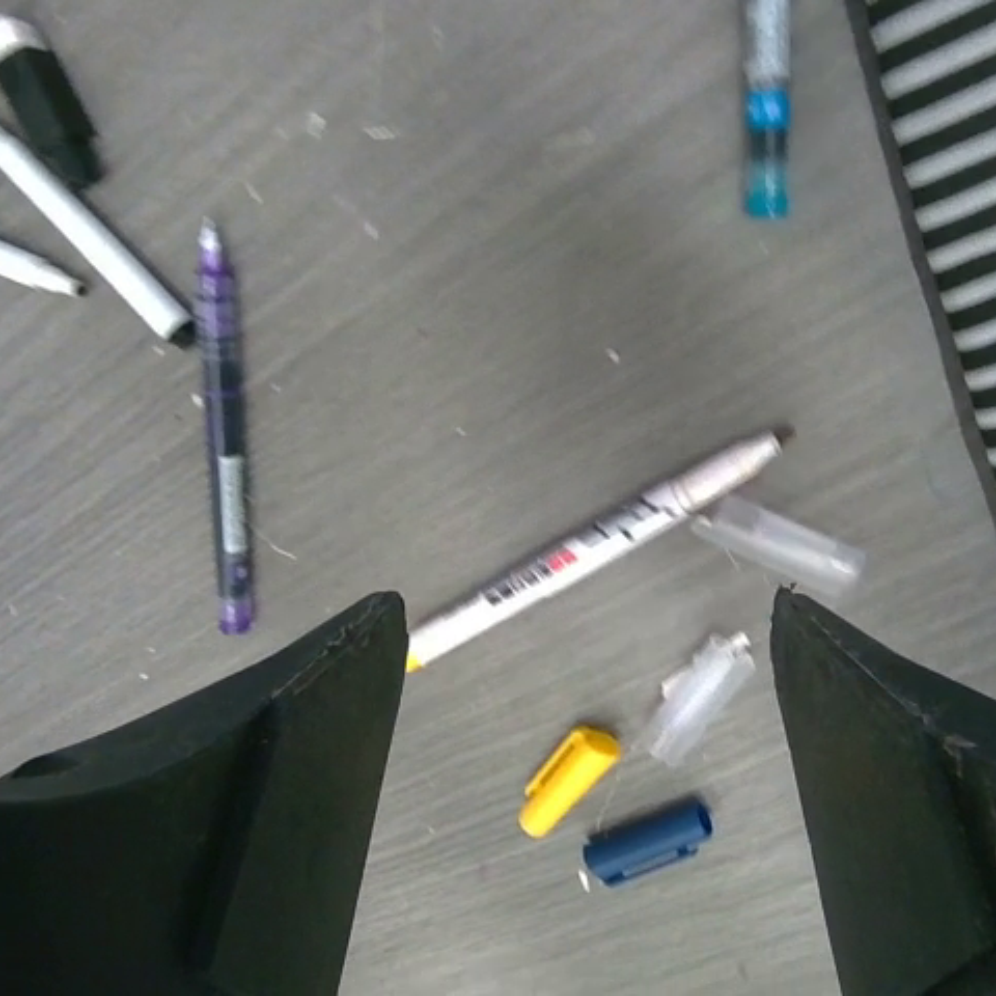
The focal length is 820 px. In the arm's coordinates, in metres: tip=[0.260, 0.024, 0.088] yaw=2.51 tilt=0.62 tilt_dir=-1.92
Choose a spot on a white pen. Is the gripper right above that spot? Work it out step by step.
White pen: at (671, 503)
Where the gripper would land: (637, 501)
Error right in the picture ≈ 0.009 m
Error up in the picture ≈ 0.000 m
Picture right, in the arm's axes = (cos(yaw), sin(yaw)) = (cos(2.51), sin(2.51)) = (-0.807, 0.590)
Picture up, in the arm's axes = (-sin(yaw), cos(yaw)) = (-0.590, -0.807)
Move = error right * picture right + error up * picture up = 0.009 * (-0.807, 0.590) + 0.000 * (-0.590, -0.807) = (-0.007, 0.005) m
Target = tip + move = (0.260, 0.024) + (-0.007, 0.005) = (0.253, 0.029) m
Length of the move = sqrt((-0.007)^2 + 0.005^2) = 0.009 m
Lined up (within 0.02 m)? 0.009 < 0.02, so yes
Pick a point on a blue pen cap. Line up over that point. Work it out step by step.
Blue pen cap: at (633, 849)
Where the gripper would land: (637, 501)
Error right in the picture ≈ -0.001 m
Error up in the picture ≈ -0.112 m
Picture right, in the arm's axes = (cos(yaw), sin(yaw)) = (cos(2.51), sin(2.51)) = (-0.807, 0.590)
Picture up, in the arm's axes = (-sin(yaw), cos(yaw)) = (-0.590, -0.807)
Move = error right * picture right + error up * picture up = -0.001 * (-0.807, 0.590) + (-0.112) * (-0.590, -0.807) = (0.067, 0.090) m
Target = tip + move = (0.260, 0.024) + (0.067, 0.090) = (0.327, 0.114) m
Length of the move = sqrt(0.067^2 + 0.090^2) = 0.112 m
Lined up to begin with (within 0.02 m)? 0.112 >= 0.02, so no
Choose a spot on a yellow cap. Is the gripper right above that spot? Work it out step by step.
Yellow cap: at (588, 752)
Where the gripper would land: (637, 501)
Error right in the picture ≈ -0.013 m
Error up in the picture ≈ -0.077 m
Picture right, in the arm's axes = (cos(yaw), sin(yaw)) = (cos(2.51), sin(2.51)) = (-0.807, 0.590)
Picture up, in the arm's axes = (-sin(yaw), cos(yaw)) = (-0.590, -0.807)
Move = error right * picture right + error up * picture up = -0.013 * (-0.807, 0.590) + (-0.077) * (-0.590, -0.807) = (0.056, 0.054) m
Target = tip + move = (0.260, 0.024) + (0.056, 0.054) = (0.316, 0.078) m
Length of the move = sqrt(0.056^2 + 0.054^2) = 0.078 m
Lined up (within 0.02 m)? 0.078 >= 0.02, so no
